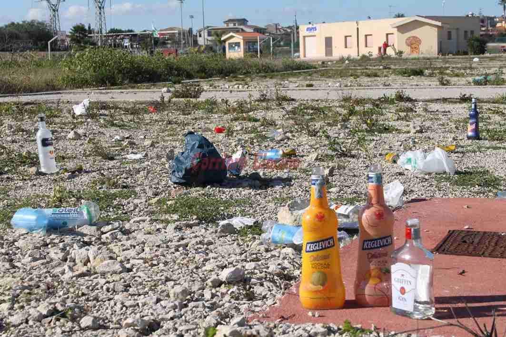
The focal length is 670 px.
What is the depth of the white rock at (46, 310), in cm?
366.4
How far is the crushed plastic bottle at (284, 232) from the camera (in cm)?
483.6
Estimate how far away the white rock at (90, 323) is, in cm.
350.8
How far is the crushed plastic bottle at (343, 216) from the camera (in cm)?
518.0
